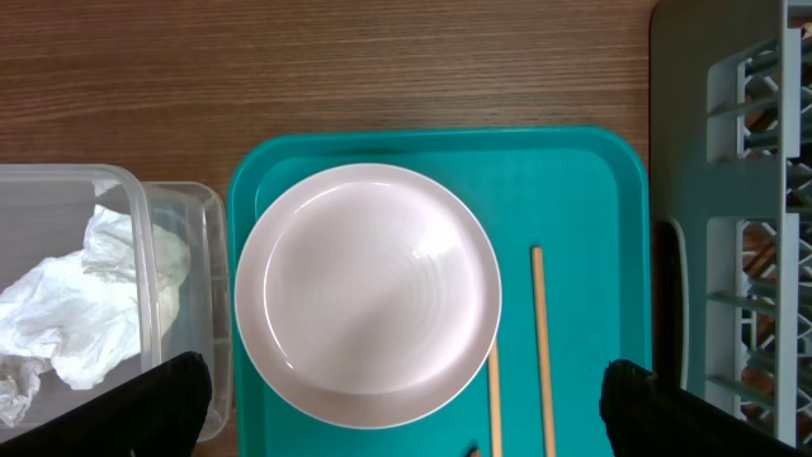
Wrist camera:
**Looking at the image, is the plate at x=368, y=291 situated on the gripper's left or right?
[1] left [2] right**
[1] left

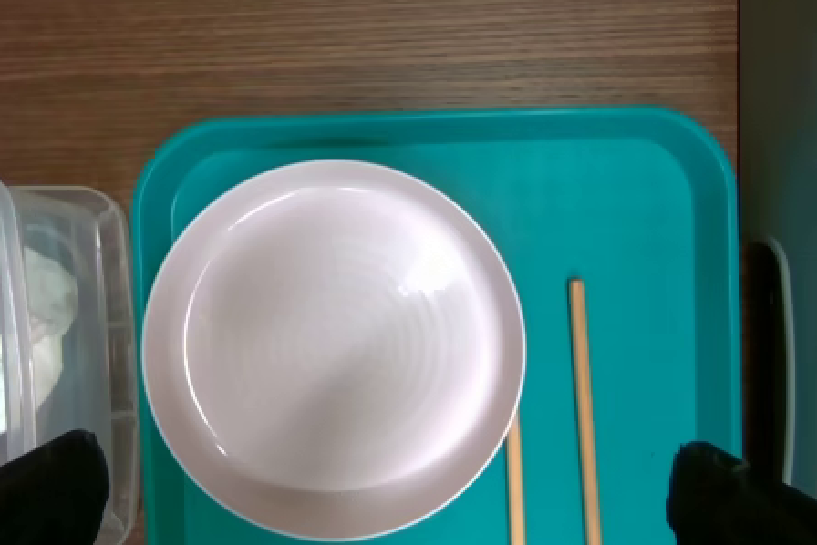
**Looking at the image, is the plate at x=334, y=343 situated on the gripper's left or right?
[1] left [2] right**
[1] left

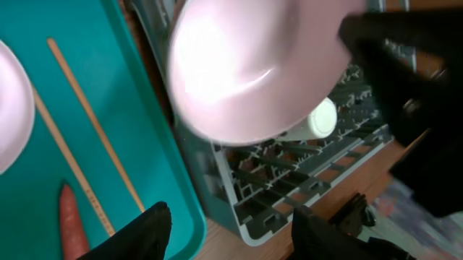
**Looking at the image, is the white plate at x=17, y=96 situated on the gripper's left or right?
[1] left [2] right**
[1] left

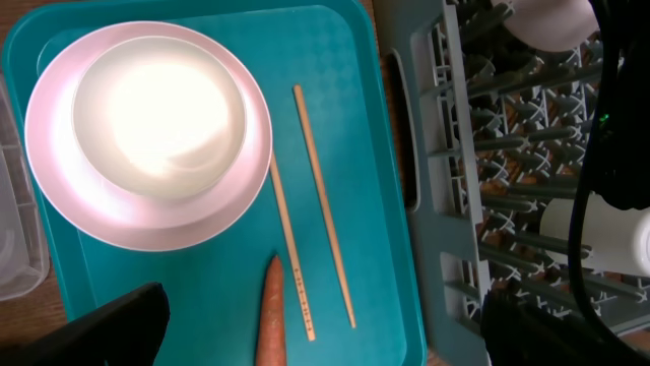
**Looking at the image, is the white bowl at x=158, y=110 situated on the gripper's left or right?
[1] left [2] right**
[1] left

